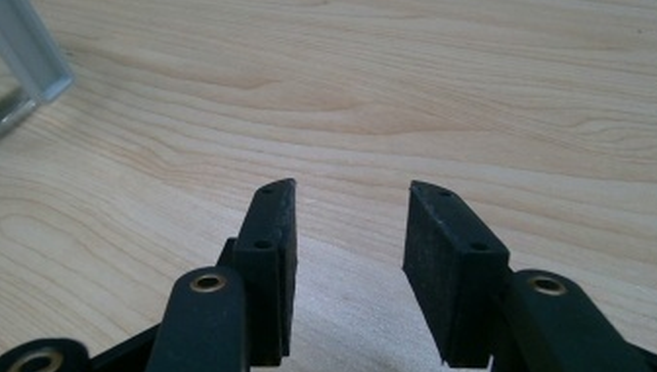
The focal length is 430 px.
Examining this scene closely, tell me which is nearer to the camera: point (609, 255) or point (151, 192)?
point (609, 255)

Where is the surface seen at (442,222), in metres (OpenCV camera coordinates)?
(0.023, 0.007, 0.084)

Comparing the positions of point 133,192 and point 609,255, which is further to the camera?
point 133,192

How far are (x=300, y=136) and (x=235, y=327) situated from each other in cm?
15.5

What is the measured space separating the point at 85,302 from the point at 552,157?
0.660ft

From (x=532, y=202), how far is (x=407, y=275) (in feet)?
0.303

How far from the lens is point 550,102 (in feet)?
0.718

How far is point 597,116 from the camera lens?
21.1 centimetres

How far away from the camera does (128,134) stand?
21.5 cm

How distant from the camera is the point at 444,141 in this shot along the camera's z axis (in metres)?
0.201

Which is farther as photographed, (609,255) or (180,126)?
(180,126)

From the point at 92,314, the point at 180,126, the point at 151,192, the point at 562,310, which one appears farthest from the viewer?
the point at 180,126

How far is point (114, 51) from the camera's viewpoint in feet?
0.885

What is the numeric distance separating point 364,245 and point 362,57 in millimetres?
133

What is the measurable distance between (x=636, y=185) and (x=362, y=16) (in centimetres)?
18.8

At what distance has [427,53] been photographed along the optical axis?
0.254 m

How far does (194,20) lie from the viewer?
11.55 inches

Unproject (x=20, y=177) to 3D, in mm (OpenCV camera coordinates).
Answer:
(-146, -4, 196)

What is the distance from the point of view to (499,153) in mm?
195

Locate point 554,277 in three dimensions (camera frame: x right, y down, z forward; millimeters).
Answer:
(38, 15, 72)

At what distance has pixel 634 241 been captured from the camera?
16.1 cm

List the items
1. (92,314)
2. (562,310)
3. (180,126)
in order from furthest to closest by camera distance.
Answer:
(180,126), (92,314), (562,310)
